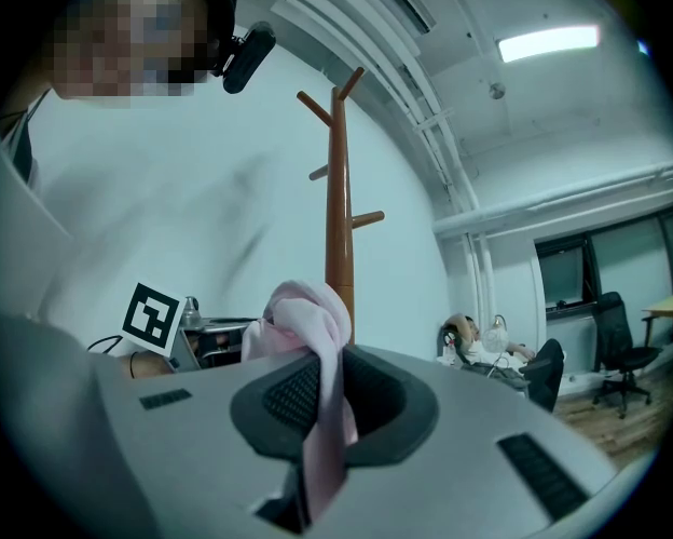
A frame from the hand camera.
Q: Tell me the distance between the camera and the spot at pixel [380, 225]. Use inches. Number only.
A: 26.8
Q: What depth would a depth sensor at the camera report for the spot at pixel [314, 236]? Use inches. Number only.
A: 16.8
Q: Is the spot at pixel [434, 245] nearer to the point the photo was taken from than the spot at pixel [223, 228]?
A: no
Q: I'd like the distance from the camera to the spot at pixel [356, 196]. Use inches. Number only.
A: 23.6
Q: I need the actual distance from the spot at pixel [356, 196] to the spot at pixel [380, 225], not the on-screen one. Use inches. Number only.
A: 6.6
